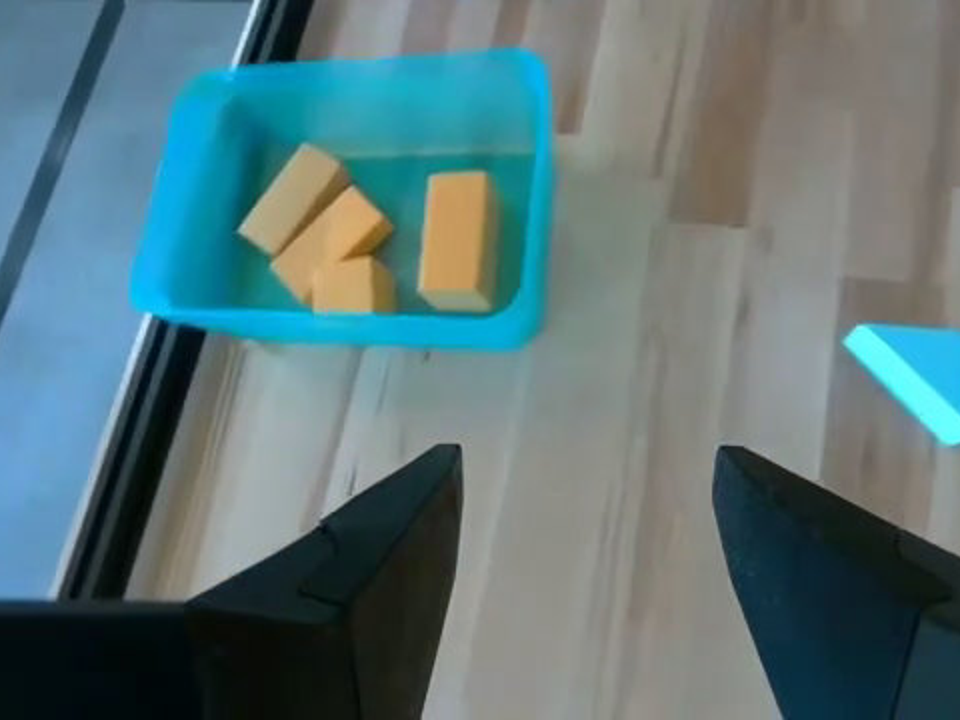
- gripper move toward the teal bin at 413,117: left by 7.7 cm, up by 6.3 cm, forward by 26.1 cm
